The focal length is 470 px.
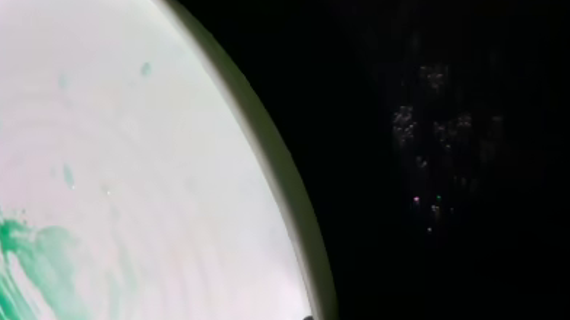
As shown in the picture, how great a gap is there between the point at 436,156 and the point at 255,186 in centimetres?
3.7

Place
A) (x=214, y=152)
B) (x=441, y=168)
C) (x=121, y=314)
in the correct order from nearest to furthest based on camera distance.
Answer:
1. (x=441, y=168)
2. (x=214, y=152)
3. (x=121, y=314)

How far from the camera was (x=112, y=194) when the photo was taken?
4.87 inches

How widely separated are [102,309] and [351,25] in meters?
0.101

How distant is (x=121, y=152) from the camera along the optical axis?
120 mm

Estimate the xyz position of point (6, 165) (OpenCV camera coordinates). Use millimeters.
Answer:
(-83, 2, 149)

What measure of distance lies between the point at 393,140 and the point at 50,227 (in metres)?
0.106

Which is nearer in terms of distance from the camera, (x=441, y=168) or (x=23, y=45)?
(x=441, y=168)

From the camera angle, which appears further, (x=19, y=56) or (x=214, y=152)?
(x=19, y=56)

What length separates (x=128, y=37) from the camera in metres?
0.111

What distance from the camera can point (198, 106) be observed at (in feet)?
0.337

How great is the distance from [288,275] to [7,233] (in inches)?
4.10

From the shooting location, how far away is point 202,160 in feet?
0.341

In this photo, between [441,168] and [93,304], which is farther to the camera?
[93,304]

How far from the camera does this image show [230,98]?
0.095m

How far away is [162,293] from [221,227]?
1.13 inches

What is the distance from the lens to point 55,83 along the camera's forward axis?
0.427 feet

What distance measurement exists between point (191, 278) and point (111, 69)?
5.3 centimetres

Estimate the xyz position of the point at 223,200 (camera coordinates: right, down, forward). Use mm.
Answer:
(-13, 9, 102)

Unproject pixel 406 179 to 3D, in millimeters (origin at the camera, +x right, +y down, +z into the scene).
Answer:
(22, 4, 83)

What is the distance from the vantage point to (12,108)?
5.64 inches

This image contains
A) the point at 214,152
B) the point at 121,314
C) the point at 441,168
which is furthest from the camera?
the point at 121,314

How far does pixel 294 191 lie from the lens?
0.293ft
